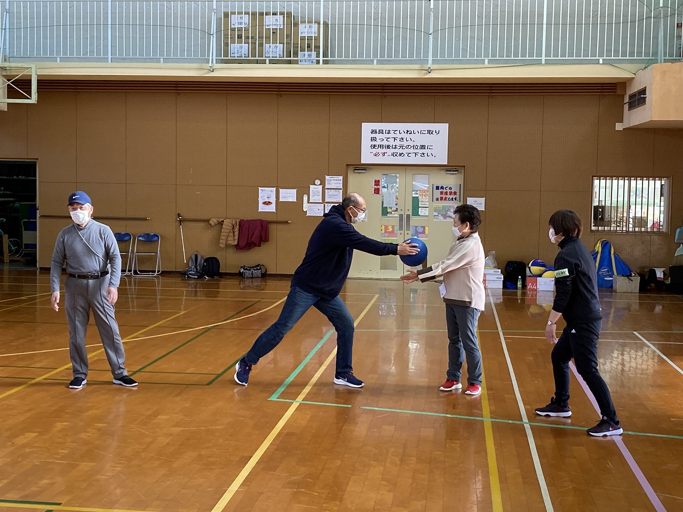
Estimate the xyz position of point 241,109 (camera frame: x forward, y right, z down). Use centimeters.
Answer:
(1455, -214, -314)

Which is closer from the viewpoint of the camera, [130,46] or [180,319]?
[180,319]

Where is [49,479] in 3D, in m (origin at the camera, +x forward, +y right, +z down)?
(3.75, -1.61, 1.23)

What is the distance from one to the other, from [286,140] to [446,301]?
9531mm

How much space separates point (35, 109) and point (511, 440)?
13737 millimetres

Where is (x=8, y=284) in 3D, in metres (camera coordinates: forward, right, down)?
(12.60, -6.16, 0.52)

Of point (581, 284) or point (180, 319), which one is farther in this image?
point (180, 319)

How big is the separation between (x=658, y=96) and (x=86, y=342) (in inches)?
399

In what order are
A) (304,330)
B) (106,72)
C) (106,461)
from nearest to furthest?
(106,461), (304,330), (106,72)

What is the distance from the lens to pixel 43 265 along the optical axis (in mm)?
15188

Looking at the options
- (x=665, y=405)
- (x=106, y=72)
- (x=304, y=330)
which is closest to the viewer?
(x=665, y=405)

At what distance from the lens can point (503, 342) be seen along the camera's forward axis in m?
7.96

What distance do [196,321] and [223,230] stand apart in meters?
5.72

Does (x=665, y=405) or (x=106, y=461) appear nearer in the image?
(x=106, y=461)

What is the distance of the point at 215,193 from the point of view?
14703mm

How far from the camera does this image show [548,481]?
152 inches

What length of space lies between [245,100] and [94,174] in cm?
372

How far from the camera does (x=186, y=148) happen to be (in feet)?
48.2

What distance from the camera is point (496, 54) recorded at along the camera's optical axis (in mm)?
13430

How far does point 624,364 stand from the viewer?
6867 millimetres

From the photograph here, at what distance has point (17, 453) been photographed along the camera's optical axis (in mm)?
4141

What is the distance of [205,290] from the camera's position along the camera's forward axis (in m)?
12.3

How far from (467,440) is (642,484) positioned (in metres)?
1.10
